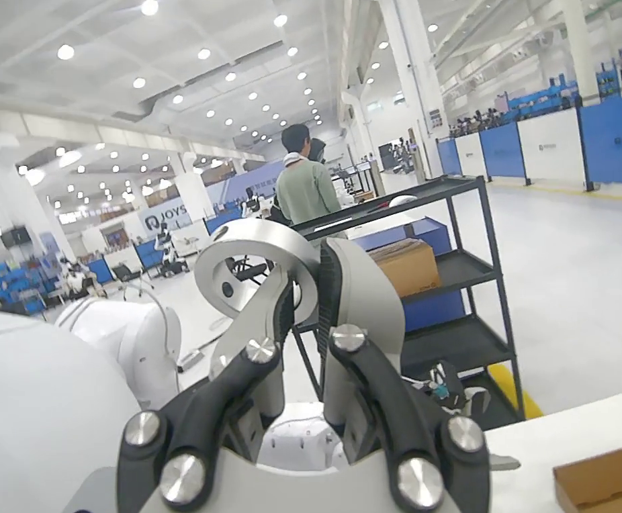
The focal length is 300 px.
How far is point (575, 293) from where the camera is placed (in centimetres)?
190.9

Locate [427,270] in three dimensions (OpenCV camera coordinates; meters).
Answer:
(0.441, 0.053, 1.128)

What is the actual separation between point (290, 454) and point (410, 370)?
2.881ft

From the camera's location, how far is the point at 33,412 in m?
0.22

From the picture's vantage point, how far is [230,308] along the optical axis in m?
0.15

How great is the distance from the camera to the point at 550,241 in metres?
2.70

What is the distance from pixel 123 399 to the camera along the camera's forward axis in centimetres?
28.4

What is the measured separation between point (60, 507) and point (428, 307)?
1.51m

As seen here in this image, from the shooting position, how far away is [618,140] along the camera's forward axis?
2.94 m

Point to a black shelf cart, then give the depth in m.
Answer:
(459,348), 1.244 m

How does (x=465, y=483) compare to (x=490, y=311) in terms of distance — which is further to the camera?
(x=490, y=311)

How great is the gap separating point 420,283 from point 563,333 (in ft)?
3.70

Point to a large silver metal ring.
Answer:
[254,270]

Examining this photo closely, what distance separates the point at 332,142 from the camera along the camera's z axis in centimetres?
530.6

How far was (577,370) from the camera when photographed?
1393mm

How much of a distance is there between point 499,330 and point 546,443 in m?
1.40

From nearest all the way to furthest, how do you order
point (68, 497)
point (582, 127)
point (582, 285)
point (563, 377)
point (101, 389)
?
point (68, 497), point (101, 389), point (563, 377), point (582, 285), point (582, 127)

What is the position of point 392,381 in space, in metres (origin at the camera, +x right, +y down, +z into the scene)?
(0.020, 0.031, 0.074)

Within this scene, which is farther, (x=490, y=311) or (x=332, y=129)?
(x=332, y=129)
